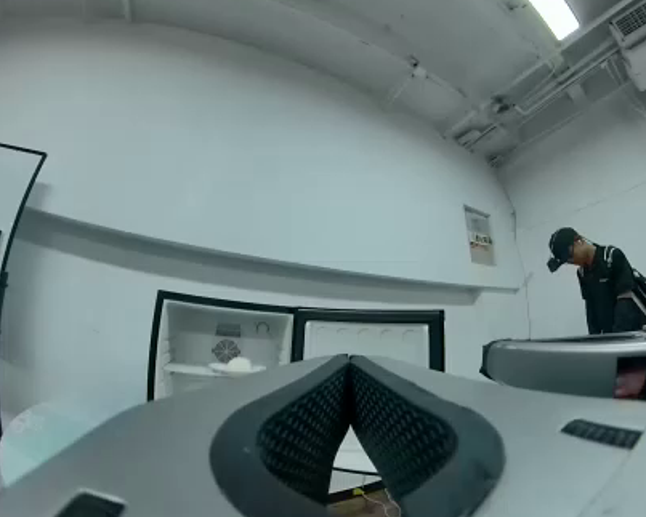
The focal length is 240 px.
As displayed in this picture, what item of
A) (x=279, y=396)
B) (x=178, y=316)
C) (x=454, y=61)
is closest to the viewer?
(x=279, y=396)

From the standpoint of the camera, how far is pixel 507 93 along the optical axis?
145.5 centimetres

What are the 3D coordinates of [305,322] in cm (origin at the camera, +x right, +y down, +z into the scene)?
(-5.0, 17.6, 66.3)

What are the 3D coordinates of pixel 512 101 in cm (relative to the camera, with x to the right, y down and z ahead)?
(159.2, -132.9, 142.5)

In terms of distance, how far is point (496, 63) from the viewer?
4.255 feet

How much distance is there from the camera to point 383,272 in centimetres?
141.2

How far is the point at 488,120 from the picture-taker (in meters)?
1.73

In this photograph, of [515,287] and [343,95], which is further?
[515,287]

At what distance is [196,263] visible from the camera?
46.58 inches

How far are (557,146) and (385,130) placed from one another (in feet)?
6.01

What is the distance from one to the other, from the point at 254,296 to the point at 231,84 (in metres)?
1.32

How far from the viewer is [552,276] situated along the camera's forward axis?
167.5 cm

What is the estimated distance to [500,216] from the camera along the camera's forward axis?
2.07 m

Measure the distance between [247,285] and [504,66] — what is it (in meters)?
2.55

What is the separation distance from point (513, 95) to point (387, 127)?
131.1 cm

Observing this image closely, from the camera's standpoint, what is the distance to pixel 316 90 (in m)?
1.54

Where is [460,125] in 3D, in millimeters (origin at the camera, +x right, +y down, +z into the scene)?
(1295, -1262, 1857)

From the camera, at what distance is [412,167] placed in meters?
1.71

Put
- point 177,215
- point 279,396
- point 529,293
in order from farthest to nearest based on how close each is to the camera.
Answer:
point 529,293 > point 177,215 > point 279,396

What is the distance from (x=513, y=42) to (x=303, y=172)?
6.436 ft

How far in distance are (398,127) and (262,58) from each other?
1207 mm

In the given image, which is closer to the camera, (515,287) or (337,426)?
(337,426)

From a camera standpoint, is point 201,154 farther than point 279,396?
Yes
